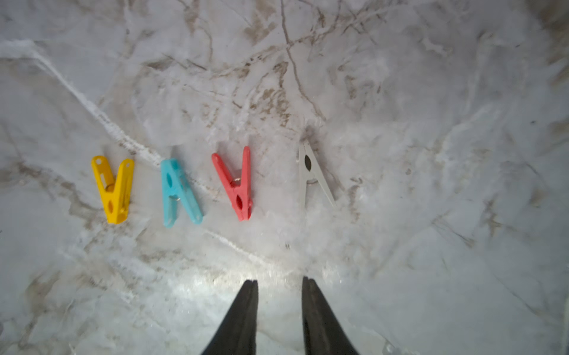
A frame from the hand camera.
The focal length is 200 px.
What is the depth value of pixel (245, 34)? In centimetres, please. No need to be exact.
15 cm
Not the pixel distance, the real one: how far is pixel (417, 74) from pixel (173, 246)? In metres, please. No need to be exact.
0.24 m
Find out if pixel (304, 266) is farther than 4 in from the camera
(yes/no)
yes
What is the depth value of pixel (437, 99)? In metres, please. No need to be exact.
0.14 m
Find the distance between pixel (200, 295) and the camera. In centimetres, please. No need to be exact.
20 cm
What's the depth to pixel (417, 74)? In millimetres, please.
143 mm
